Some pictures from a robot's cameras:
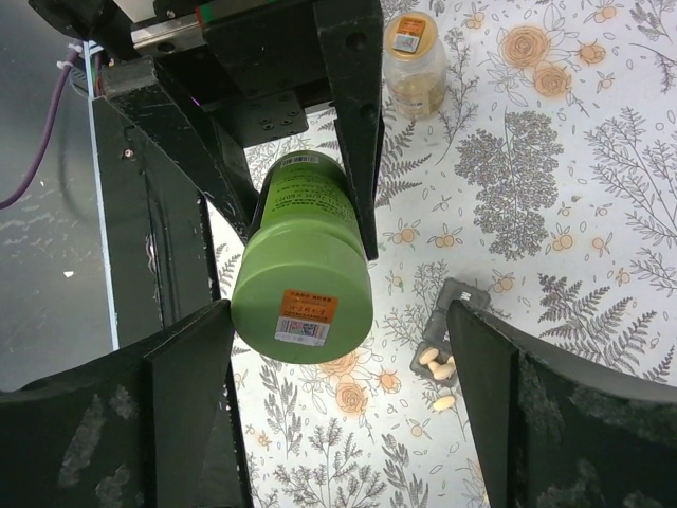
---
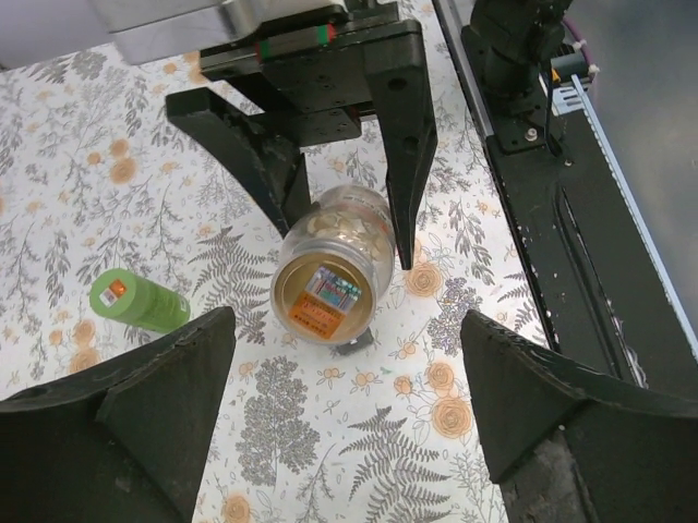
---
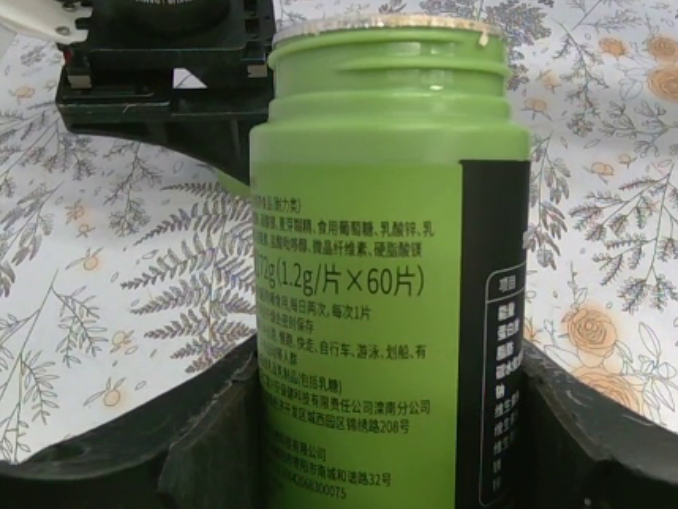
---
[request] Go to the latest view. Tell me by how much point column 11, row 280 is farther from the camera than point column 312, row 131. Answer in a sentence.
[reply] Point column 11, row 280 sits deeper in the scene than point column 312, row 131, by 275 mm.
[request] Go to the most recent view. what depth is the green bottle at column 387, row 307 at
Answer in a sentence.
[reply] The range from the camera to the green bottle at column 387, row 307 is 91 mm.
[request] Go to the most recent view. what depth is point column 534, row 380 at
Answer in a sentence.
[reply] The camera is separated from point column 534, row 380 by 106 mm.
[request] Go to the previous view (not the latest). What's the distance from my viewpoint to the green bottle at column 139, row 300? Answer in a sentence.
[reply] The green bottle at column 139, row 300 has a depth from the camera of 410 mm.
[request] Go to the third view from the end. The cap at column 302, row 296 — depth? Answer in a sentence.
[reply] The distance from the camera to the cap at column 302, row 296 is 138 mm.
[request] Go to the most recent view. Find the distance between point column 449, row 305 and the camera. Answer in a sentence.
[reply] The estimated depth of point column 449, row 305 from the camera is 91 mm.
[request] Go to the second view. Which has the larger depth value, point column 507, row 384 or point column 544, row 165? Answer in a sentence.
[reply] Of point column 507, row 384 and point column 544, row 165, the more distant from the viewpoint is point column 544, row 165.
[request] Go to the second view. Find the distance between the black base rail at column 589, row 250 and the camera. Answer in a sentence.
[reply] The scene depth at the black base rail at column 589, row 250 is 455 mm.
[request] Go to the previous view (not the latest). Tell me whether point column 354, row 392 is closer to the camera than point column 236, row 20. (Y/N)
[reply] N
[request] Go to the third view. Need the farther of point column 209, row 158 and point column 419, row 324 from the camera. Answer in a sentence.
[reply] For point column 209, row 158 versus point column 419, row 324, the deeper object is point column 209, row 158.
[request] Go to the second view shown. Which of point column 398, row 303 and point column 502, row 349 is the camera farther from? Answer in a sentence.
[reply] Comparing how far point column 398, row 303 and point column 502, row 349 are from the camera, the farther is point column 398, row 303.
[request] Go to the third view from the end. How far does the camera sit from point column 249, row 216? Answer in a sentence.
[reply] Seen from the camera, point column 249, row 216 lies at a depth of 197 mm.
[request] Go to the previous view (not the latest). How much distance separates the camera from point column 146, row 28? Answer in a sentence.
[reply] The range from the camera to point column 146, row 28 is 111 mm.
